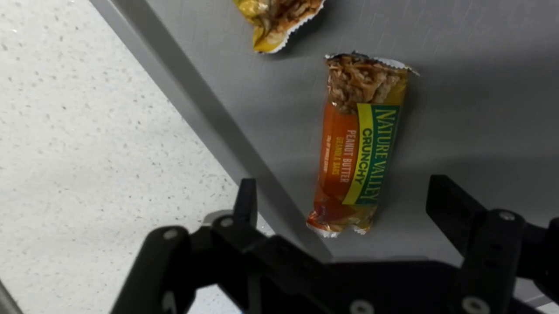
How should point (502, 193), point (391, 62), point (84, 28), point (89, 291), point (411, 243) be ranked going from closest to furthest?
point (391, 62), point (84, 28), point (502, 193), point (411, 243), point (89, 291)

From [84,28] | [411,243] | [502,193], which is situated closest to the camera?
[84,28]

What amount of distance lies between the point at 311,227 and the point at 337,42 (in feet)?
0.408

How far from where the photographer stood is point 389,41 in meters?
0.185

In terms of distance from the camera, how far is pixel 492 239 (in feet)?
0.306

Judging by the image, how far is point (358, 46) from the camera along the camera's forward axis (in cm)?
18.7

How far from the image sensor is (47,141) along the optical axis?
223 millimetres

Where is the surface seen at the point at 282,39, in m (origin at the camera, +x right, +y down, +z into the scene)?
(0.000, -0.059, 0.167)

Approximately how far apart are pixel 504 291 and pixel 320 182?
0.439ft

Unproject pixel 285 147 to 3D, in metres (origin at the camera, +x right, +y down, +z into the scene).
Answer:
(0.002, -0.004, 0.217)

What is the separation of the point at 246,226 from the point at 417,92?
14.5 cm

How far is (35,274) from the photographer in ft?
0.914

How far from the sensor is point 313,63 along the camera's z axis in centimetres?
19.2

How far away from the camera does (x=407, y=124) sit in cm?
20.6

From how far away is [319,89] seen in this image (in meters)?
0.199

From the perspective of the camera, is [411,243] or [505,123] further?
[411,243]

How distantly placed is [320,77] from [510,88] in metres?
0.116

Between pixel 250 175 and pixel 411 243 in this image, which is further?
pixel 411 243

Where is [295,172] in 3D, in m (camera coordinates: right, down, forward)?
(0.009, 0.013, 0.225)

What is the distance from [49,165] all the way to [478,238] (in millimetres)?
266

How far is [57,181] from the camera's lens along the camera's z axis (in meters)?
0.237

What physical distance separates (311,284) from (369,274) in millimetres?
21

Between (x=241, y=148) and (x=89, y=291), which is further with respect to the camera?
(x=89, y=291)
